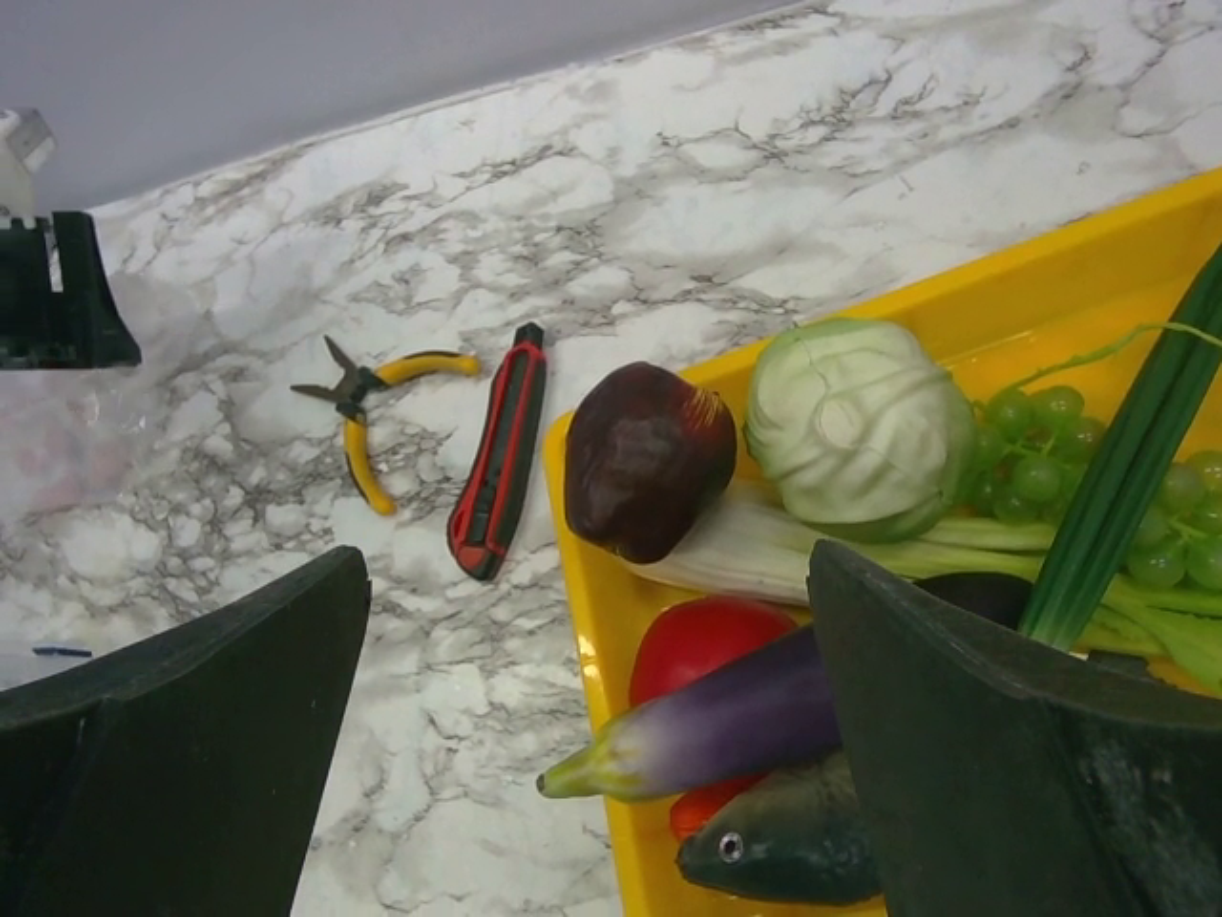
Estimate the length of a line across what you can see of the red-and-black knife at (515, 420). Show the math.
Physical size ≈ 15.4 cm
Edge pixels: (468, 572), (543, 333)
Size in the image = √((543 − 468)² + (572 − 333)²) = 250 px
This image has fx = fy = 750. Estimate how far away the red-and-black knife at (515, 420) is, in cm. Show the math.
Depth = focal length × physical size / size in the image = 750 × 15.4 / 250 = 46.2 cm
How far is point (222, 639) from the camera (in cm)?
9.7
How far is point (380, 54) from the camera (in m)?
0.570
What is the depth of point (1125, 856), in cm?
6.0
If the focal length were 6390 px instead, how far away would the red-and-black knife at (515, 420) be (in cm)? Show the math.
Depth = focal length × physical size / size in the image = 6390 × 15.4 / 250 = 393.6 cm
